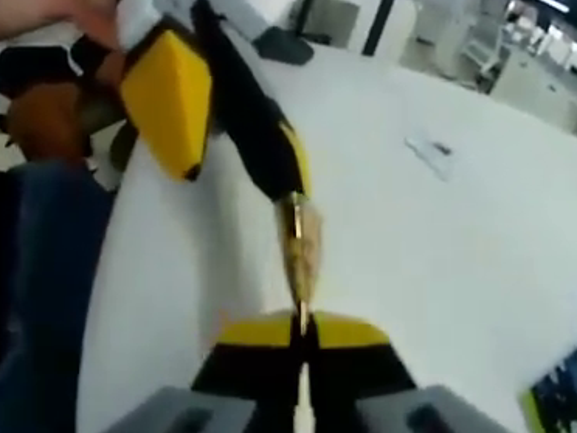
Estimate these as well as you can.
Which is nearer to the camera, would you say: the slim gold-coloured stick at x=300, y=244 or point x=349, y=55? Pretty sure it's the slim gold-coloured stick at x=300, y=244.
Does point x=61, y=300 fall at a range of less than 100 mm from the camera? no
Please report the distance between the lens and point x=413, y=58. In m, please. That's 3.101 m.
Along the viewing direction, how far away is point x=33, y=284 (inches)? It's 8.7 in away.
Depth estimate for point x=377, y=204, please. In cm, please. It's roughly 23.3 cm from the lens.
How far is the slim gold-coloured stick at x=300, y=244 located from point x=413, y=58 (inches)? approx 146.2 in
